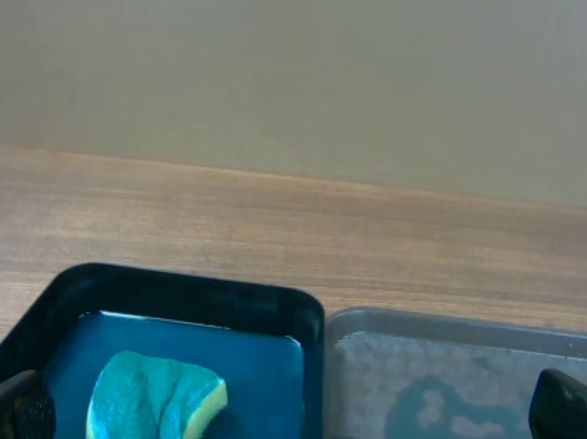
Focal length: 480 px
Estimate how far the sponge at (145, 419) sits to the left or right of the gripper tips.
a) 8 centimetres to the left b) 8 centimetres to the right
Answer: a
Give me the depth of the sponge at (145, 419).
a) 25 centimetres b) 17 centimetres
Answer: a
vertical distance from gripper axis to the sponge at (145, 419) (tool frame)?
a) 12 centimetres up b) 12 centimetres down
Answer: b
